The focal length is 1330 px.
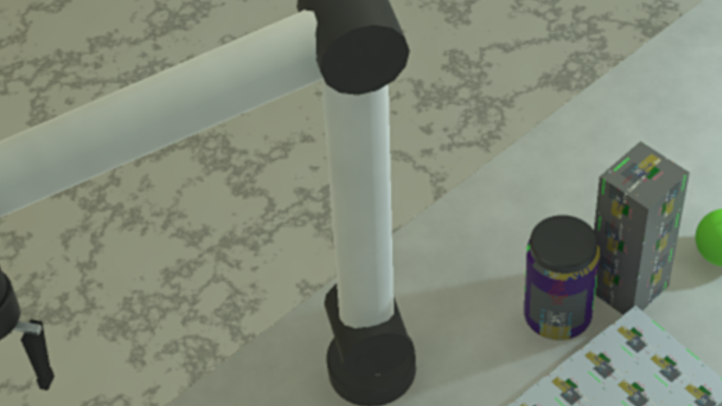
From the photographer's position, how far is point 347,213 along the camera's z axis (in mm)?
1293

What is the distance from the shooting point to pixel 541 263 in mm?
1464

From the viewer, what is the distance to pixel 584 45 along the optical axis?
9.074 feet

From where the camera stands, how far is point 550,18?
9.266 ft

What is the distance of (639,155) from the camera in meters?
1.460

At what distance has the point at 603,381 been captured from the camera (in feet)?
4.875

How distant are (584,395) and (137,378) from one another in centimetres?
105.2

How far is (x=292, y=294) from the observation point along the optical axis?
2.403m

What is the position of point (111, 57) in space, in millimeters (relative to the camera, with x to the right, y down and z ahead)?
(-524, -306, 2833)

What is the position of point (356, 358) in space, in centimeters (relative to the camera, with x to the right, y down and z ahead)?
(-0.4, 16.8, 144.8)

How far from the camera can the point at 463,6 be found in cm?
286.7

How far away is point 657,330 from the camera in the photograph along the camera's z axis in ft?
5.003

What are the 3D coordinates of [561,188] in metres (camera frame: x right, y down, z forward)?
(0.259, -0.019, 1.711)
